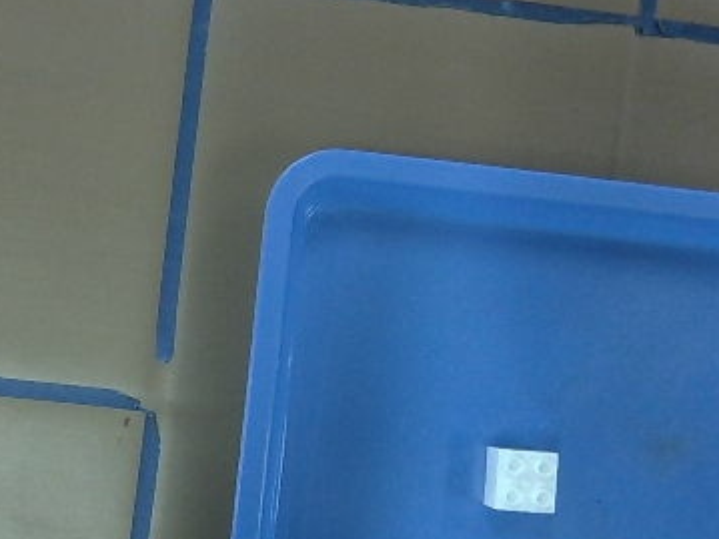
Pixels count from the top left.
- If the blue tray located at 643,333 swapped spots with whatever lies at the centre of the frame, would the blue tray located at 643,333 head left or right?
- left
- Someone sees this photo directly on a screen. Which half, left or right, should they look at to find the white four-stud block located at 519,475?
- right
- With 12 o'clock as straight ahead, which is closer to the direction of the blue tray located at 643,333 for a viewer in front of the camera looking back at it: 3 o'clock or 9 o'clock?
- 9 o'clock
